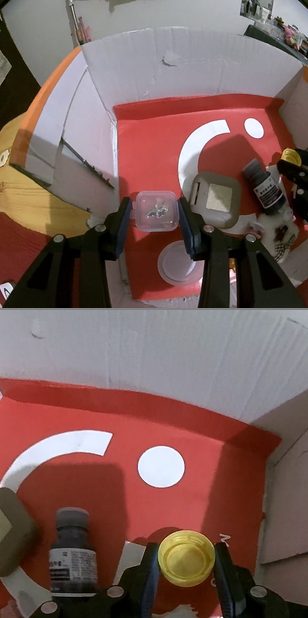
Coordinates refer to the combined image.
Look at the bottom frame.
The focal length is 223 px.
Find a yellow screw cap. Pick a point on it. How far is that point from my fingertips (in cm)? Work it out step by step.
Where the fingertips would meet: pixel (186, 554), depth ~ 12.9 cm
Yellow screw cap: pixel (187, 558), depth ~ 11.2 cm
Forward = object depth - fingertip depth = 11.2 - 12.9 = -1.7 cm
Right of the fingertips ~ 0.0 cm
Down from the fingertips ~ -0.2 cm
Distance = sqrt(forward**2 + right**2 + down**2) = sqrt((-1.7)**2 + 0.0**2 + (-0.2)**2) = 1.7 cm
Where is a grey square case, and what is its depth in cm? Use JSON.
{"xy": [1, 531], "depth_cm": 9.7}
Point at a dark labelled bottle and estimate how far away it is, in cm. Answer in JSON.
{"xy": [73, 558], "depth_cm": 9.7}
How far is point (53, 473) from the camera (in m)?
0.138
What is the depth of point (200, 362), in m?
0.113
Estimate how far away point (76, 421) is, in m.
0.154
